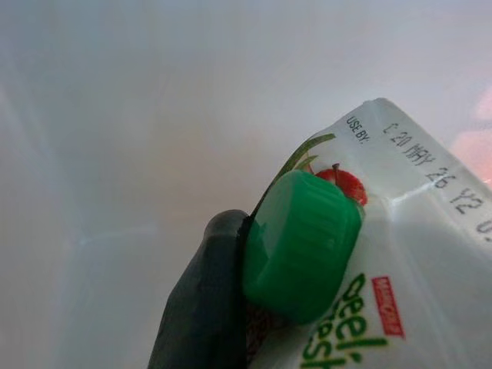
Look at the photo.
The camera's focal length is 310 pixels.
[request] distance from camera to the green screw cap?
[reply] about 6 centimeters
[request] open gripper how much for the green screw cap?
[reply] about 2 centimeters
